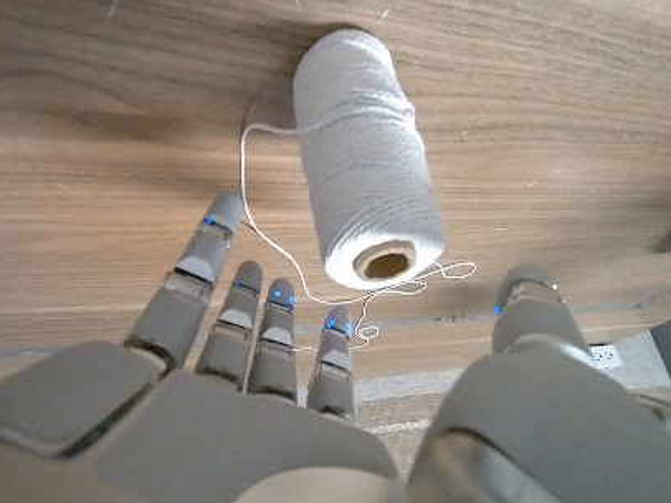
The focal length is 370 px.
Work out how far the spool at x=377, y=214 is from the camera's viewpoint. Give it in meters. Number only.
0.138
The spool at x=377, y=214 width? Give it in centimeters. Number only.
5.2
